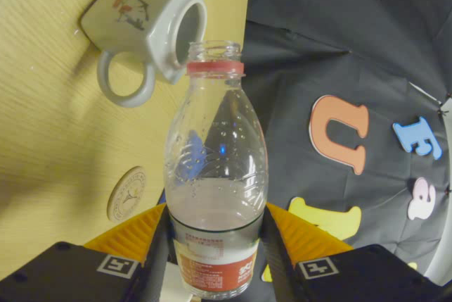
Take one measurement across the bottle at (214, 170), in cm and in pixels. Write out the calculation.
Real span ≈ 5.1 cm
Endpoints: (164, 170), (266, 170)
Span in pixels = 266 - 164 = 102 px
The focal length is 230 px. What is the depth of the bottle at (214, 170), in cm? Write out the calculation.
Distance from the camera = focal length · real span / span in pixels = 230 · 5.1 / 102 = 11.5 cm
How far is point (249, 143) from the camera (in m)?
0.11
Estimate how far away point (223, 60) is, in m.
0.10
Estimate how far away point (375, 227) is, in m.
0.57
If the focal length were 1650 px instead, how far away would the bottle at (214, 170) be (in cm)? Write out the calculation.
Distance from the camera = focal length · real span / span in pixels = 1650 · 5.1 / 102 = 82.5 cm
